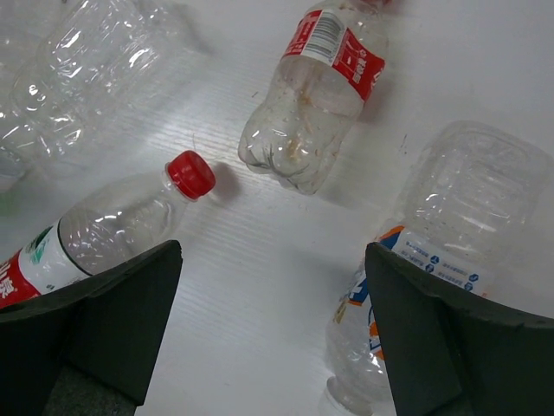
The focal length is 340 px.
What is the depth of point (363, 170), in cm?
24.5
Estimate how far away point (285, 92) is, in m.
0.195
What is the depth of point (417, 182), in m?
0.195
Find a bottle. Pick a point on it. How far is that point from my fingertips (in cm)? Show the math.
Where the fingertips would meet: pixel (271, 249), depth ~ 14.9 cm
Bottle: pixel (331, 65), depth ~ 19.1 cm
Forward = object depth - fingertip depth = 19.1 - 14.9 = 4.2 cm
Right of the fingertips ~ 3.2 cm
Down from the fingertips ~ -9.8 cm
Distance = sqrt(forward**2 + right**2 + down**2) = sqrt(4.2**2 + 3.2**2 + (-9.8)**2) = 11.1 cm
